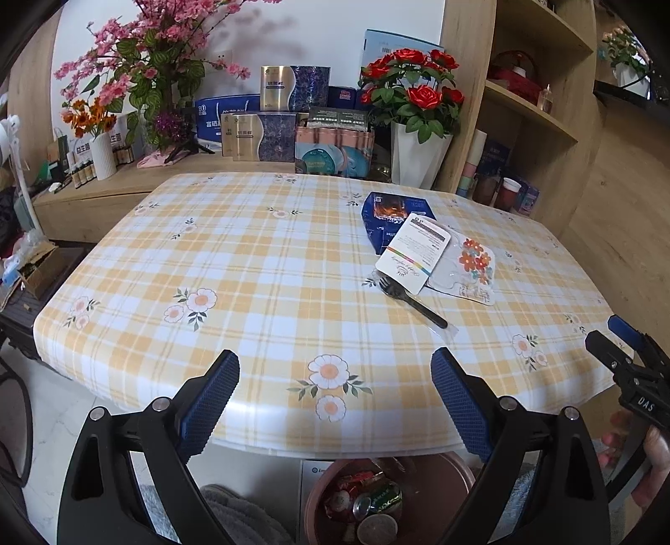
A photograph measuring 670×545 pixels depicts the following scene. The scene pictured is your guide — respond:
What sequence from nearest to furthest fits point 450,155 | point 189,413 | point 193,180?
point 189,413, point 193,180, point 450,155

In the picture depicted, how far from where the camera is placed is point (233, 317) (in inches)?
10.63

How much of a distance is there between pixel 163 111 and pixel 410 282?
1.02m

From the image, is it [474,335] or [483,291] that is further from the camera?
[483,291]

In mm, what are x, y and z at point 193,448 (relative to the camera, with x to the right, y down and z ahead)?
(-45, 55, 60)

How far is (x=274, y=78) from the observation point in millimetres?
597

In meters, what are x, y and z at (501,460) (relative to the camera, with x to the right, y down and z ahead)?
(0.043, 0.047, 0.043)

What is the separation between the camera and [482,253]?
1.214ft

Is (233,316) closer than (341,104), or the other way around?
(233,316)

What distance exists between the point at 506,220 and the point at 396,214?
400 mm

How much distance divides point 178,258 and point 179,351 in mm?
164

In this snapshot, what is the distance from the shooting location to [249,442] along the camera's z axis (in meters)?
0.19

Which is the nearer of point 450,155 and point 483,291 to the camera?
point 483,291

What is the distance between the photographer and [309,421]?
20.0 centimetres

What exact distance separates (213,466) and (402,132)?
0.99 meters

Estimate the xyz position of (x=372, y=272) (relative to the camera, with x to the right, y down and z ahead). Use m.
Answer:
(0.053, -0.008, 0.353)

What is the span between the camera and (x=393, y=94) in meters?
0.49

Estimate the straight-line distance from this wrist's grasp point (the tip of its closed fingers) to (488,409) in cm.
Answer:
8.4

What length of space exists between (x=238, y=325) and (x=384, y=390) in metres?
0.17

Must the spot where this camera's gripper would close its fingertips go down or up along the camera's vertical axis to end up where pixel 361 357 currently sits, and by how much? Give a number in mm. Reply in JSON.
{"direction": "down", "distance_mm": 45}

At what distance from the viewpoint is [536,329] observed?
0.984ft

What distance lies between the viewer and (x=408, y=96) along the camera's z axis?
45.9 cm

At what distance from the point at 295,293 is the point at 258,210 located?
222mm

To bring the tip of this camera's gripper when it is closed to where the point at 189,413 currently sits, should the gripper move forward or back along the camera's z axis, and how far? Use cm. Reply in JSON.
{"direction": "back", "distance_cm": 6.6}

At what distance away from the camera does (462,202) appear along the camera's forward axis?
2.011 feet

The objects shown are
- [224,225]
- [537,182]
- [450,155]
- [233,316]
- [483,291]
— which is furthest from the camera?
[537,182]

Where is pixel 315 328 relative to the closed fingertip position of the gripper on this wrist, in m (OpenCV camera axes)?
(-0.018, 0.018, 0.143)
